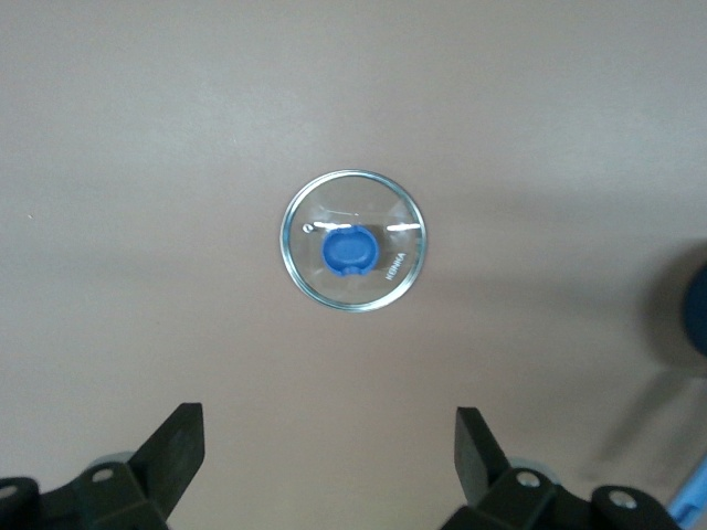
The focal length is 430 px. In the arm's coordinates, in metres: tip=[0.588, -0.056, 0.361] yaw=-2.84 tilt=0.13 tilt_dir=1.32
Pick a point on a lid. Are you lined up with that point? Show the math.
Lid: pixel (351, 236)
Where the gripper would land: (367, 269)
Error right in the image ≈ -0.016 m
Error up in the image ≈ 0.036 m
Image right, in the arm's axes = (cos(yaw), sin(yaw)) = (cos(-2.84), sin(-2.84)) = (-0.955, -0.297)
Image up, in the arm's axes = (-sin(yaw), cos(yaw)) = (0.297, -0.955)
Move = error right × image right + error up × image up = -0.016 × (-0.955, -0.297) + 0.036 × (0.297, -0.955) = (0.026, -0.030) m
Target = tip + move = (0.588, -0.056) + (0.026, -0.030) = (0.614, -0.086) m
Length of the move = √(0.026² + (-0.030)²) = 0.040 m
Lined up (within 0.02 m)? 0.040 ≥ 0.02, so no
